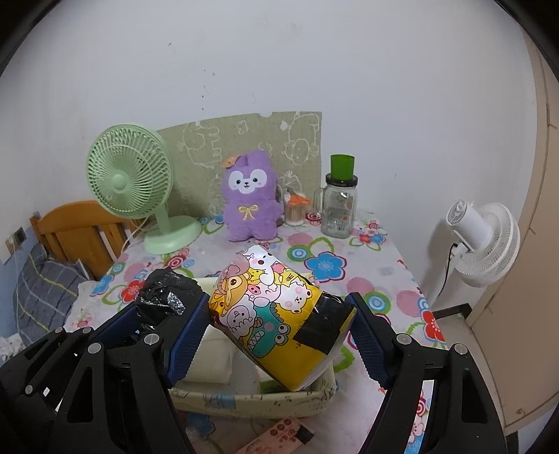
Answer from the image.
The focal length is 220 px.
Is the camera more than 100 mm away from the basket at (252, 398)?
yes
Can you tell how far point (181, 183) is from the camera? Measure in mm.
570 mm
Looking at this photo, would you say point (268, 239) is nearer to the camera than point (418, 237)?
yes
